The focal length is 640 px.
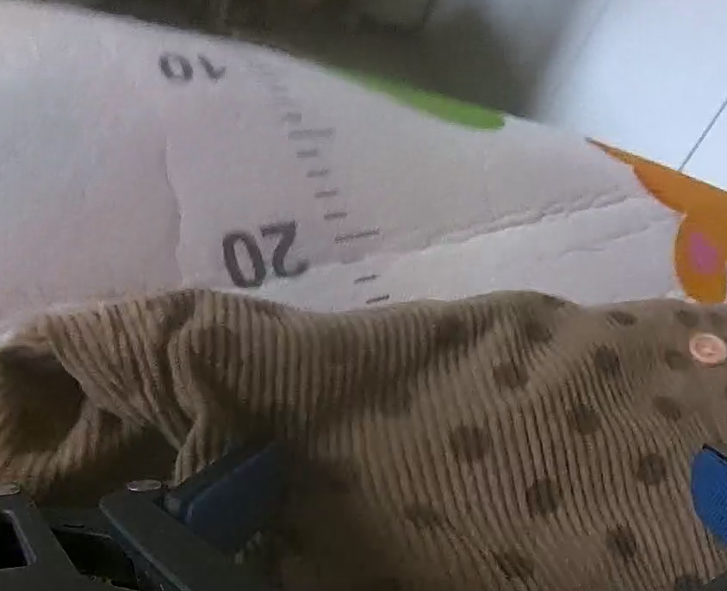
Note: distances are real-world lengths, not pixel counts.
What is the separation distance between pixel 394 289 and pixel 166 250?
0.085m

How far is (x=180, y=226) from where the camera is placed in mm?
228

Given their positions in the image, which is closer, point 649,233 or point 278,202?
point 278,202

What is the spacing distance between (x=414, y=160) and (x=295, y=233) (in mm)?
74

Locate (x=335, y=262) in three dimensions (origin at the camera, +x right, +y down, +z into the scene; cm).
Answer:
(-1.1, -1.2, 24.2)

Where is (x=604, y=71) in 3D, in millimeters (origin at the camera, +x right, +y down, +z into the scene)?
(425, -414, 1070)

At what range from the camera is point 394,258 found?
25.2cm

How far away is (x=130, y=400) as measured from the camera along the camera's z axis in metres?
0.133

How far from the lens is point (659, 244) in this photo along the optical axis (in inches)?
12.15

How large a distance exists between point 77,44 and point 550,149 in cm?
25.1

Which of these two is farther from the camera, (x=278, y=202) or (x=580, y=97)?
(x=580, y=97)

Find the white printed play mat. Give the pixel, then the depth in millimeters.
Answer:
(52, 170), 222 millimeters

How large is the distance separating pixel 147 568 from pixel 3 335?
0.135 meters

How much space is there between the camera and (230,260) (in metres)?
0.227

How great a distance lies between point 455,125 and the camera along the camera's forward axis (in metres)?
0.314

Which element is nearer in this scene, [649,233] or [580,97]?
[649,233]

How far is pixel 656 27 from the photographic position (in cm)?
93.9

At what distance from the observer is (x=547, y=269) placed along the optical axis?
10.68 inches
